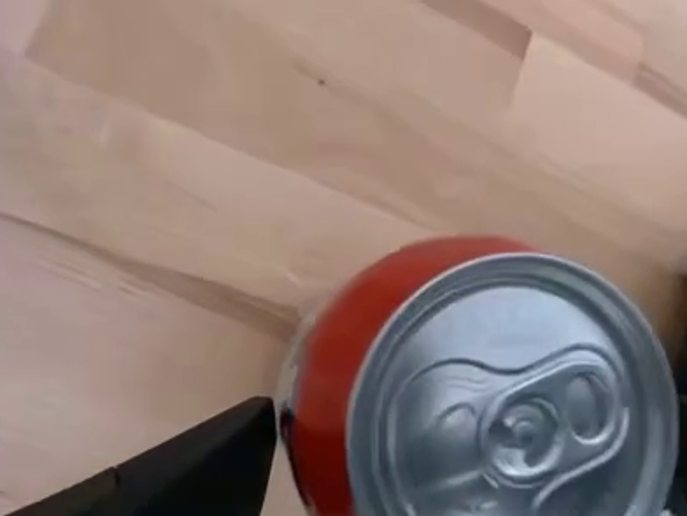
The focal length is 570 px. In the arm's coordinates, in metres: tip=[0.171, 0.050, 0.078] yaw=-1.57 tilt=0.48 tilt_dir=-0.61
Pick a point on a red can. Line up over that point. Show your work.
Red can: at (481, 395)
Spot straight below the gripper: (477, 414)
Gap right in the picture ~ -0.008 m
Gap up in the picture ~ 0.006 m
Picture right, in the arm's axes = (cos(yaw), sin(yaw)) = (cos(-1.57), sin(-1.57)) = (0.001, -1.000)
Picture up, in the arm's axes = (-sin(yaw), cos(yaw)) = (1.000, 0.001)
Move = gap right * picture right + gap up * picture up = -0.008 * (0.001, -1.000) + 0.006 * (1.000, 0.001) = (0.006, 0.008) m
New position = tip + move = (0.171, 0.050) + (0.006, 0.008) = (0.177, 0.058) m
Distance to move = sqrt(0.006**2 + 0.008**2) = 0.010 m
Lined up already (within 0.02 m)? 0.010 < 0.02, so yes
